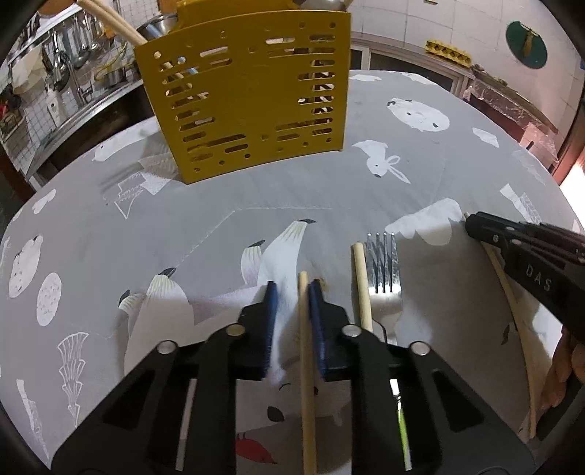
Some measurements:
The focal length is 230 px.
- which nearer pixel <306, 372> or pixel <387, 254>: pixel <306, 372>
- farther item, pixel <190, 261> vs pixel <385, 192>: pixel <385, 192>
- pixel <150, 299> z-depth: 123 mm
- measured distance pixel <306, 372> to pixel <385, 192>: 139 mm
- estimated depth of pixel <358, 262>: 129 mm
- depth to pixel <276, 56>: 119 mm
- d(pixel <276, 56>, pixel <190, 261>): 151 mm
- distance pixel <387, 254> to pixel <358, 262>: 24 mm
